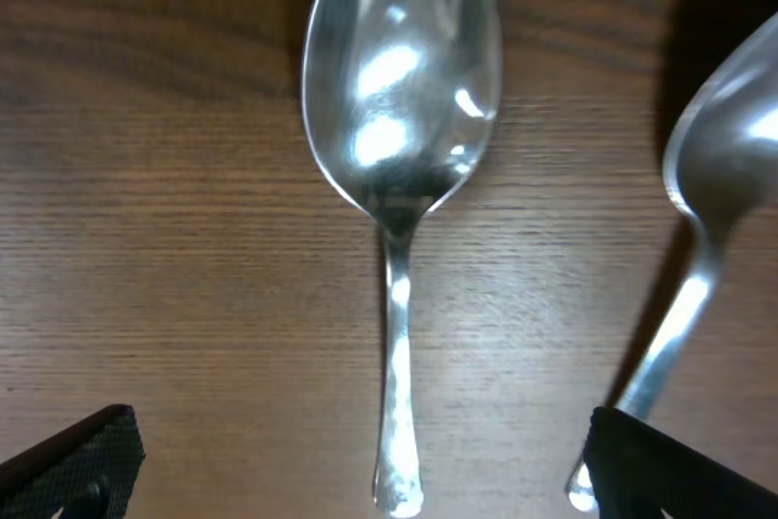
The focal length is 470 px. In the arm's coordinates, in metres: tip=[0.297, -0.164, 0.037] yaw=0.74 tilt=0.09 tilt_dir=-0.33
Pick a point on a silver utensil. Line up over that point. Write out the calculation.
Silver utensil: at (744, 150)
Going straight down, the gripper lands at: (351, 301)
Error right in the image: about 0.090 m
Error up in the image: about 0.047 m
Image right, in the arm's axes = (cos(yaw), sin(yaw)) = (cos(0.74), sin(0.74)) = (0.738, 0.674)
Image up, in the arm's axes = (-sin(yaw), cos(yaw)) = (-0.674, 0.738)
Move = error right * image right + error up * image up = 0.090 * (0.738, 0.674) + 0.047 * (-0.674, 0.738) = (0.035, 0.095) m
Target = tip + move = (0.297, -0.164) + (0.035, 0.095) = (0.332, -0.069) m
Length of the move = sqrt(0.035^2 + 0.095^2) = 0.101 m
Lined up before the move (within 0.02 m)? 0.101 >= 0.02, so no
